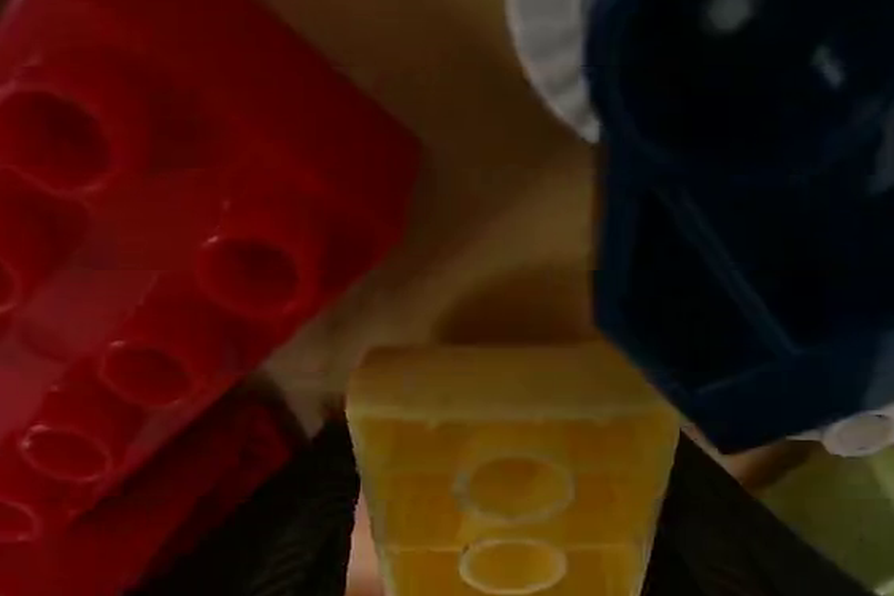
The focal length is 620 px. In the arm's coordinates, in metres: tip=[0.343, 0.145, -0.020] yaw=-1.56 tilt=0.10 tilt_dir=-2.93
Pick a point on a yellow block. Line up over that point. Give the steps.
Yellow block: at (516, 476)
Spot straight below the gripper: (493, 450)
Gap right in the image: about 0.002 m
Gap up in the image: about 0.019 m, after correcting for the viewing angle (in raw pixels, the point is below the landing spot)
Image right, in the arm's axes = (cos(yaw), sin(yaw)) = (cos(-1.56), sin(-1.56)) = (0.011, -1.000)
Image up, in the arm's axes = (-sin(yaw), cos(yaw)) = (1.000, 0.011)
Move = gap right * image right + gap up * image up = 0.002 * (0.011, -1.000) + 0.019 * (1.000, 0.011) = (0.019, -0.002) m
Target = tip + move = (0.343, 0.145) + (0.019, -0.002) = (0.362, 0.143) m
Distance to move = sqrt(0.019^2 + (-0.002)^2) = 0.019 m
Lined up to begin with (within 0.02 m)? 0.019 < 0.02, so yes
